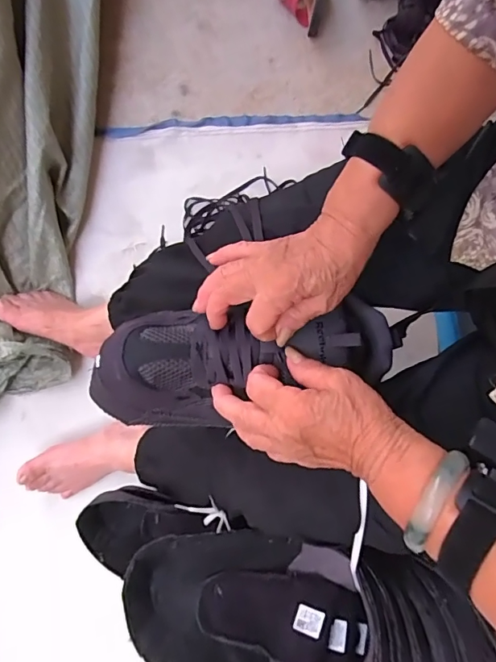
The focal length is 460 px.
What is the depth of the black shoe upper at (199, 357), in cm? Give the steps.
Edge pixels: (92, 369), (401, 344)
True size ≈ 26.6 cm
Apparent size = √((401 - 92)² + (369 - 344)²) = 310 px
Distance = focal length × true size / apparent size = 460 × 26.6 / 310 = 39.5 cm
